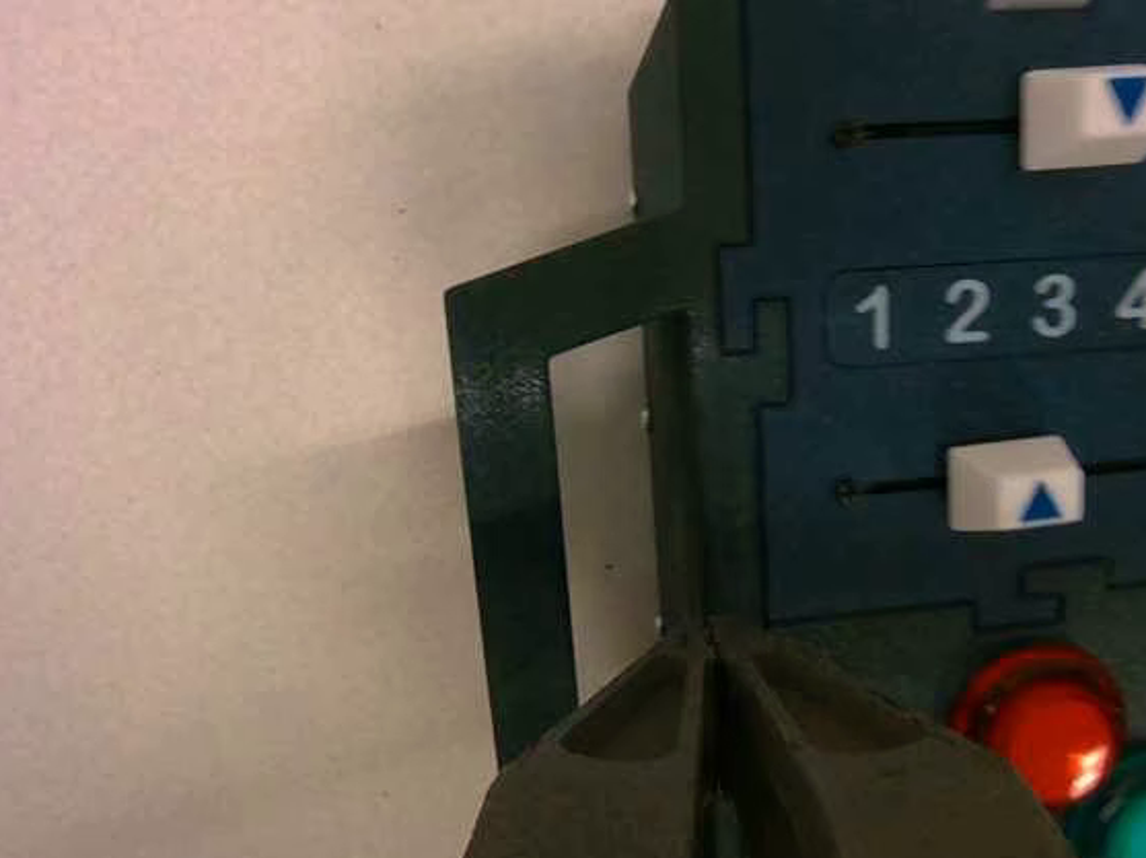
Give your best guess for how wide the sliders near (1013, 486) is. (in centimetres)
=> 2.1 cm.
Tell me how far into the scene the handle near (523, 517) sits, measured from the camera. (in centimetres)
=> 14.4 cm.
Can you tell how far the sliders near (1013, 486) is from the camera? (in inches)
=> 5.3 in.
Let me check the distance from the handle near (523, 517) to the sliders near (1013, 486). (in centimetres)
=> 7.7 cm.
